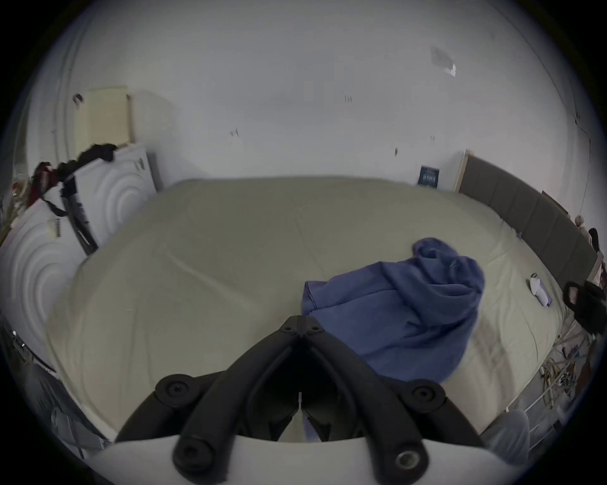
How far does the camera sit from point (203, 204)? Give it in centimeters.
62.8

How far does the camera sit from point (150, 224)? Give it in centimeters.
50.9

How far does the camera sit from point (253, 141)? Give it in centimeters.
89.4

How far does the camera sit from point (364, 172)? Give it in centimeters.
101.2

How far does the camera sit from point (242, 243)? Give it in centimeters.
43.2

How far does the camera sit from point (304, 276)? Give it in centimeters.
35.3

